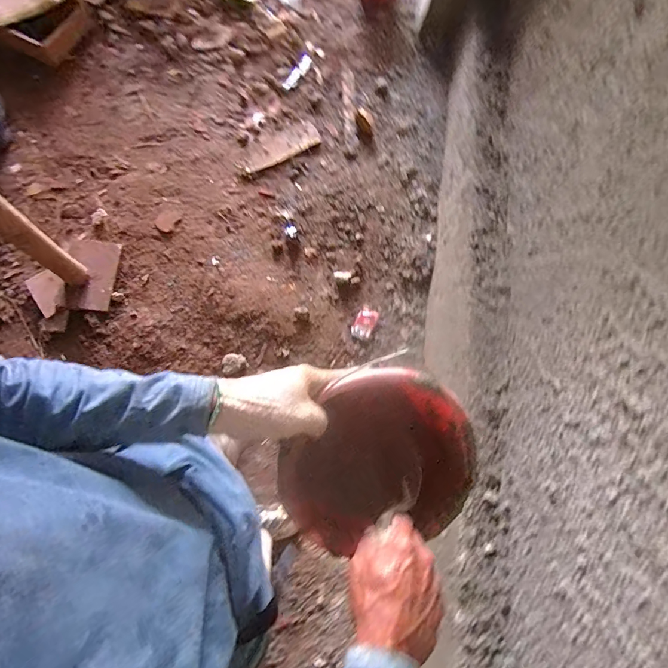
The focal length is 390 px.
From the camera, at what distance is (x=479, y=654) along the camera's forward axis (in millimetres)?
894

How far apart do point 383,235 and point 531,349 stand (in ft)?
2.411

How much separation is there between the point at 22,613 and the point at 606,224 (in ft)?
3.163

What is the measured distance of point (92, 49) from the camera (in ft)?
5.290

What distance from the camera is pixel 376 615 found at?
356 millimetres

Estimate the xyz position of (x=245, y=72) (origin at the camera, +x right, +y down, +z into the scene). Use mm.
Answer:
(-366, -1085, 1632)

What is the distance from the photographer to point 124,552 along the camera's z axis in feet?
0.946

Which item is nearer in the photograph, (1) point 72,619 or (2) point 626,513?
(1) point 72,619

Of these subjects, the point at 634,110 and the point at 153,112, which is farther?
the point at 153,112

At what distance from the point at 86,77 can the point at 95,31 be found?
31.2cm

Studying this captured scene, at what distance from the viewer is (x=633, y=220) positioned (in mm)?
701

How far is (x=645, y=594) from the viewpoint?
1.890 ft

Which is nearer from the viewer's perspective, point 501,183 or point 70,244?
point 501,183

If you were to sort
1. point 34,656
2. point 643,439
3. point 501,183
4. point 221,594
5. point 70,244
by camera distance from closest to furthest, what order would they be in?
point 34,656, point 221,594, point 643,439, point 501,183, point 70,244

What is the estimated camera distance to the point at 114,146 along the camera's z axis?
161.4 cm

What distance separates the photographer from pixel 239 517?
480 millimetres

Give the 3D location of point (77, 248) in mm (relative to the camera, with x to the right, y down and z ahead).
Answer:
(-877, -292, 1346)

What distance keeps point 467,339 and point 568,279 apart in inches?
12.67

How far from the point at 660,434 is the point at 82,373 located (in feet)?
2.528

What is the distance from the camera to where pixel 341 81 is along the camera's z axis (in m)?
1.656

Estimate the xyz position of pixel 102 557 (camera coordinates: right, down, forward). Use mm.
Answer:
(-159, 153, 269)

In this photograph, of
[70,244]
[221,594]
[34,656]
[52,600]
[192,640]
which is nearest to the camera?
[34,656]

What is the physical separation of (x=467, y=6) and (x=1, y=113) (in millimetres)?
1768
